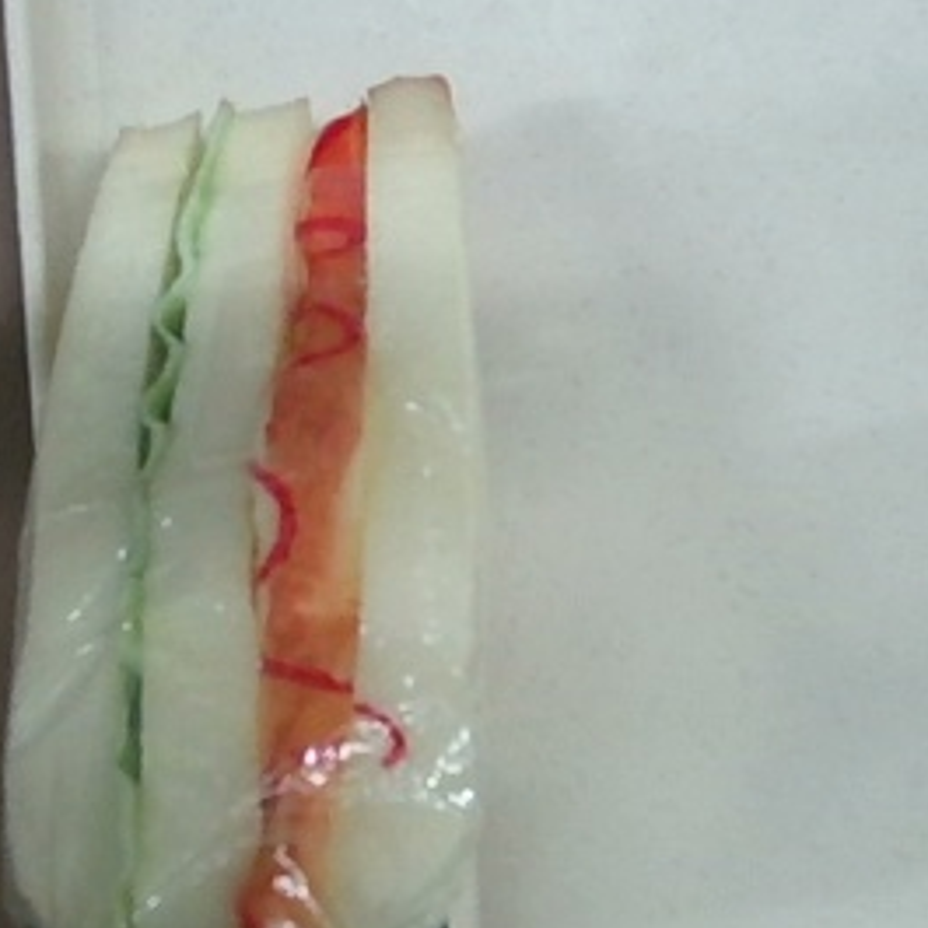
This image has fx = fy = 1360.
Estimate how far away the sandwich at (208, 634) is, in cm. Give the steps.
Real size ≈ 4.2 cm
Edge pixels: (20, 633), (475, 637)
Size in the image = √((475 - 20)² + (637 - 633)²) = 455 px
Depth = focal length · real size / size in the image = 1360 · 4.2 / 455 = 12.6 cm
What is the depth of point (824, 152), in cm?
20.6
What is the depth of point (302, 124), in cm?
15.6
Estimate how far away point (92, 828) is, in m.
0.117
